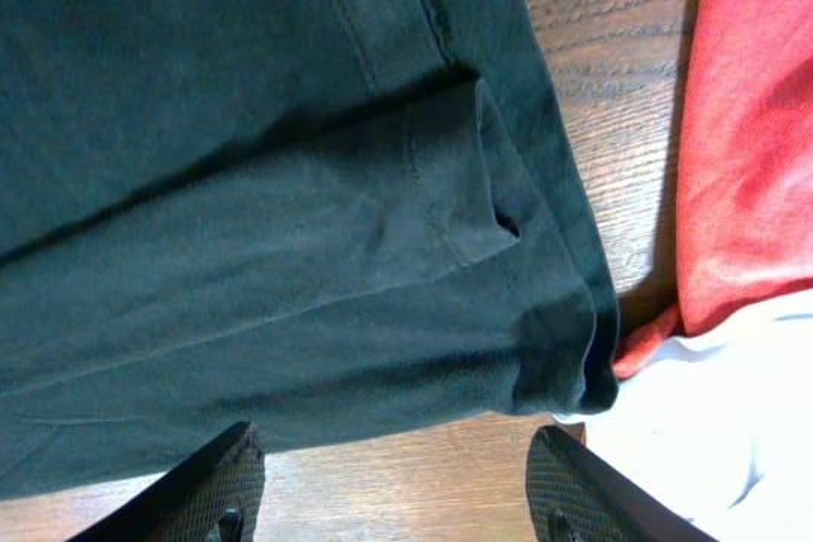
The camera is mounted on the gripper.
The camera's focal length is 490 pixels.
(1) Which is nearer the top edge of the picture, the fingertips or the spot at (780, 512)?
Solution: The fingertips.
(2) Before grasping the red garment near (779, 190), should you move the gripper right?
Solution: Yes.
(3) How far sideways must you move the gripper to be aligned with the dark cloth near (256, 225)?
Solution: Left by 5.3 centimeters.
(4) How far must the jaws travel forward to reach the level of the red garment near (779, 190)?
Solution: About 6.3 centimeters.
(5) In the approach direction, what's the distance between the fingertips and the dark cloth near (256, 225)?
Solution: About 10.3 centimeters.
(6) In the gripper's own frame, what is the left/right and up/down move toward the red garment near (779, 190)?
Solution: Right by 10.8 centimeters, then up by 3.5 centimeters.
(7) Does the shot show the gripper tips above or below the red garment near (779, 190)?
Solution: Below.
